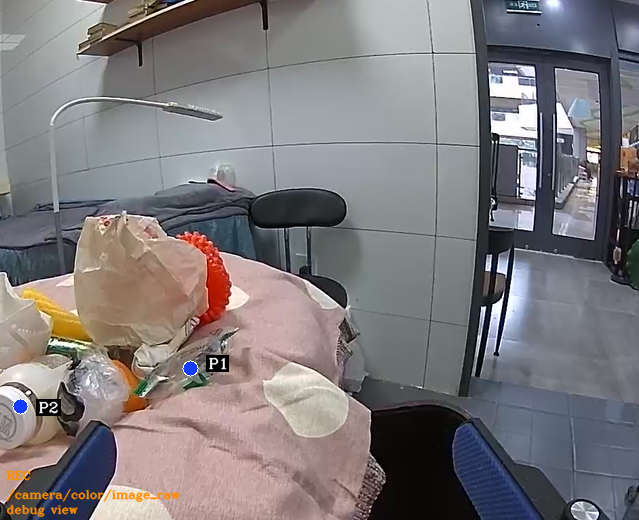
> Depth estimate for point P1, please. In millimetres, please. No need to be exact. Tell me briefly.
298 millimeters.
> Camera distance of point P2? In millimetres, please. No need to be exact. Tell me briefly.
Depth: 195 millimeters.
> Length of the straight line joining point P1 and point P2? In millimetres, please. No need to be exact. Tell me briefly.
Approximately 134 millimeters.
